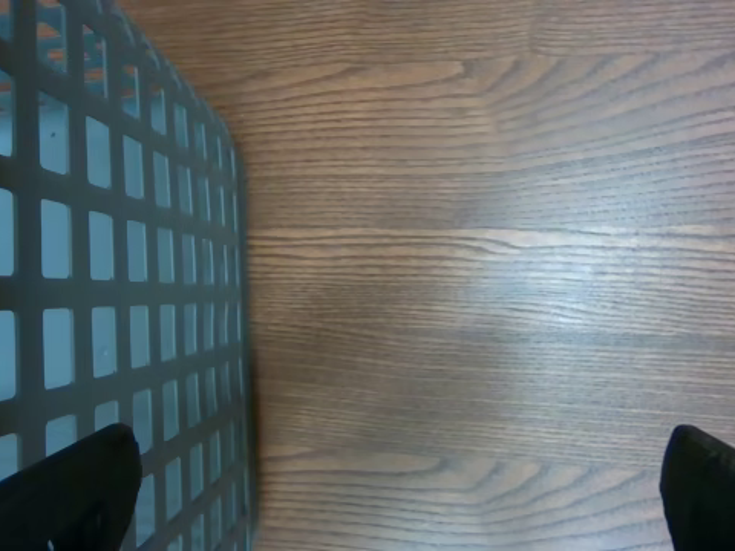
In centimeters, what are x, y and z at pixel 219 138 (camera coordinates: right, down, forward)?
(-9.7, -9.0, 33.2)

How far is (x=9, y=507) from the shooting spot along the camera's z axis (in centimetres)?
6.5

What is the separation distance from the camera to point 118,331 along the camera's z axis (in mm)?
202

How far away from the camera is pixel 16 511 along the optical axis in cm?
6.5

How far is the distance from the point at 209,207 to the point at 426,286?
155 millimetres

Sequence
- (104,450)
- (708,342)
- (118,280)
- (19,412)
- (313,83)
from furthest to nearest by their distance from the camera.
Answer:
(313,83) → (708,342) → (118,280) → (19,412) → (104,450)

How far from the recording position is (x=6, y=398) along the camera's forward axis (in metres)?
0.145

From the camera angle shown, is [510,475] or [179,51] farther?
[179,51]

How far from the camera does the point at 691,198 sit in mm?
322

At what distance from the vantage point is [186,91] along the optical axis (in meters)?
0.283

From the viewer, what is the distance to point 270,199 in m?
0.382

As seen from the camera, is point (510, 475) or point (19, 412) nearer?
point (19, 412)

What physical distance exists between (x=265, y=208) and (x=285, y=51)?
0.401 ft

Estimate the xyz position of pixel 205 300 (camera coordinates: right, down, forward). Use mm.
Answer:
(-93, 15, 294)

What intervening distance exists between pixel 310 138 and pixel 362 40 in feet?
0.272

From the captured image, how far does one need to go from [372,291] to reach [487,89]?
167 millimetres

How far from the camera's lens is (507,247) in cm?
34.6

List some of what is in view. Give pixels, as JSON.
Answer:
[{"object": "grey mesh basket", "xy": [69, 231]}]
